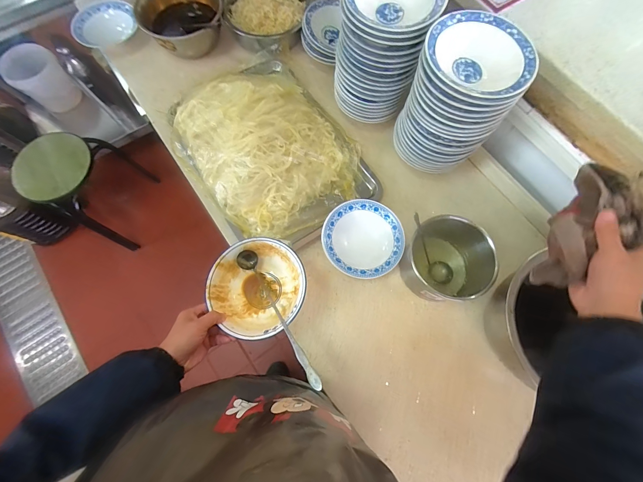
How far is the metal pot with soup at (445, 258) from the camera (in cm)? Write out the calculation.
Edges: (400, 263), (498, 263)
Physical span ≈ 19.2 cm
Apparent span = 498 - 400 = 98 px
Focal length ≈ 290 px
Distance from the camera = focal length * physical span / apparent span = 290 * 19.2 / 98 = 56.8 cm
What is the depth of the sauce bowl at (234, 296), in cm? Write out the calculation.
Edges: (255, 237), (255, 340)
Physical span ≈ 17.1 cm
Apparent span = 340 - 237 = 103 px
Distance from the camera = focal length * physical span / apparent span = 290 * 17.1 / 103 = 48.1 cm
